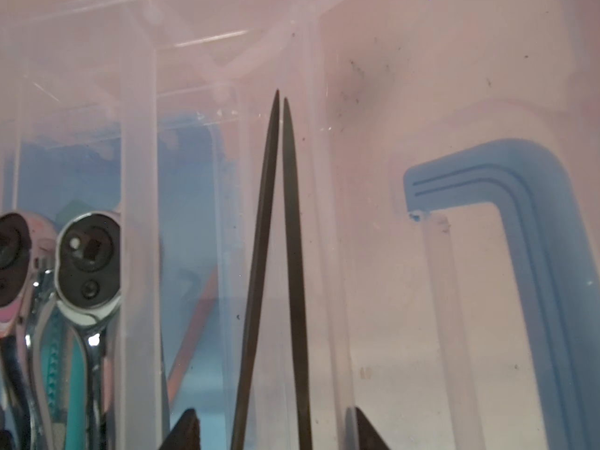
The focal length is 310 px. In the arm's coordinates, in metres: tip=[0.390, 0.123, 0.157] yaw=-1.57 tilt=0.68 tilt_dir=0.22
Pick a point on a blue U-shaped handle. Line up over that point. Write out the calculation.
Blue U-shaped handle: at (553, 307)
Going straight down, the gripper lands at: (295, 358)
Offset right in the image ≈ 0.175 m
Offset up in the image ≈ 0.034 m
Image right, in the arm's axes = (cos(yaw), sin(yaw)) = (cos(-1.57), sin(-1.57)) = (0.001, -1.000)
Image up, in the arm's axes = (-sin(yaw), cos(yaw)) = (1.000, 0.001)
Move = offset right × image right + offset up × image up = 0.175 × (0.001, -1.000) + 0.034 × (1.000, 0.001) = (0.034, -0.175) m
Goal = tip + move = (0.390, 0.123) + (0.034, -0.175) = (0.424, -0.052) m
Distance to move = √(0.034² + (-0.175)²) = 0.178 m
Already lined up (within 0.02 m)? 0.178 ≥ 0.02, so no
